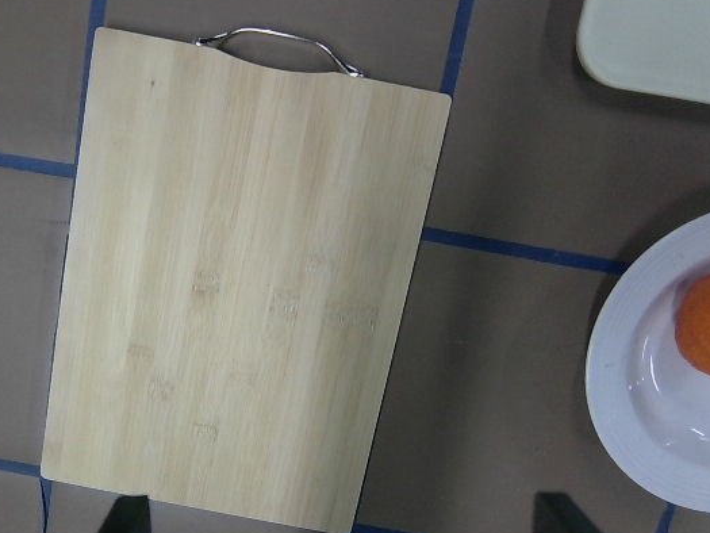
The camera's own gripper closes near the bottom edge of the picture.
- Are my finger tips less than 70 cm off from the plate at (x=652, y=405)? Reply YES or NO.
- YES
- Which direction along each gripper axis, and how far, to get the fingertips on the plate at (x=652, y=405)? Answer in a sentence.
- Using the gripper's own axes, the move from the fingertips to the plate at (x=652, y=405) is 25 cm right, 6 cm down and 29 cm forward.
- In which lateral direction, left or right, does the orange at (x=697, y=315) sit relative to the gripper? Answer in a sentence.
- Measured against the claw, the orange at (x=697, y=315) lies right.
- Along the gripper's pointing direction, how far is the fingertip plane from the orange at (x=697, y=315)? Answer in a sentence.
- Depth-wise, along the approach, the orange at (x=697, y=315) lies in front of the fingers by 25 cm.
